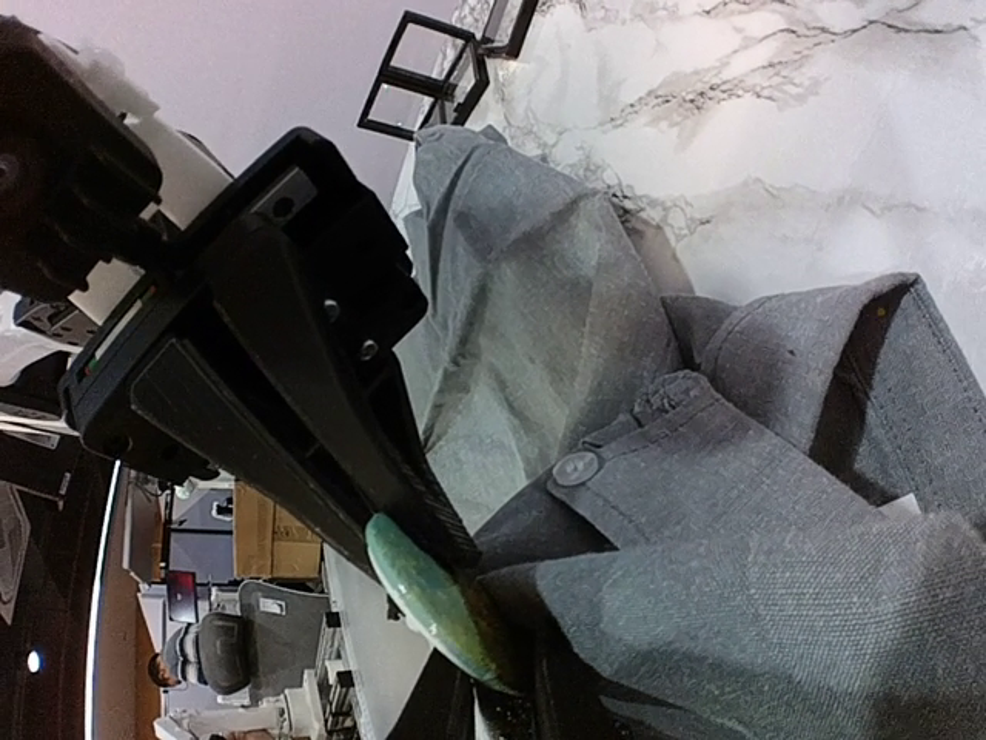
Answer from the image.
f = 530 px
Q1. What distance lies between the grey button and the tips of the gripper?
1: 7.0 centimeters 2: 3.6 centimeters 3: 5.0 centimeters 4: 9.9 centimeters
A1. 3: 5.0 centimeters

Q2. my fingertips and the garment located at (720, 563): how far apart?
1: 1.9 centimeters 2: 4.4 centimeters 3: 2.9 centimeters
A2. 2: 4.4 centimeters

